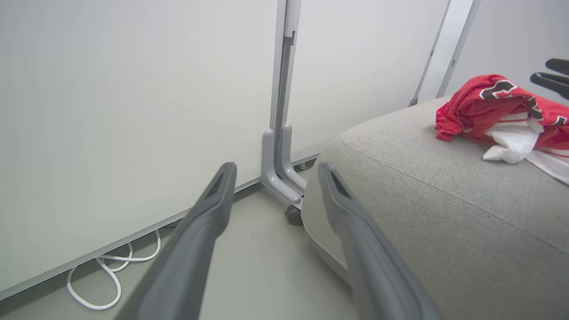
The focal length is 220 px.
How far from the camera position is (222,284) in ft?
1.58

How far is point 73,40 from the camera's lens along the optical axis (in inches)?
11.69

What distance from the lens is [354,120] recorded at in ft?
3.31

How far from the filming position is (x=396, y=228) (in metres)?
0.32

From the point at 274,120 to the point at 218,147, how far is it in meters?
0.19

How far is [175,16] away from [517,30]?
4.311 feet

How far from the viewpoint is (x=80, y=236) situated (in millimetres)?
413

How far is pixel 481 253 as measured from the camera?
0.816 ft

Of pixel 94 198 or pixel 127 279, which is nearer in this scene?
pixel 94 198

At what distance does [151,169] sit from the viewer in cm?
46.1

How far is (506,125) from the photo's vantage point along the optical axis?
0.31m

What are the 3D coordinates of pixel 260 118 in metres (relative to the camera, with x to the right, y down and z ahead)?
(-0.068, -0.098, 0.613)

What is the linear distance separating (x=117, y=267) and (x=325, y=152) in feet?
1.79

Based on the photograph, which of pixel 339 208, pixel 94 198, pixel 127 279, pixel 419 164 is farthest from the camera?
pixel 127 279

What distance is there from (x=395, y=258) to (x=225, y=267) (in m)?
0.55

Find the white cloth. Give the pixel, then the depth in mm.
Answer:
(511, 146), 294 mm

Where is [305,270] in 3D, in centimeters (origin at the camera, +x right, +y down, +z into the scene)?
(5.2, 29.0, 53.1)

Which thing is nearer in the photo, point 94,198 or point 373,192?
point 373,192
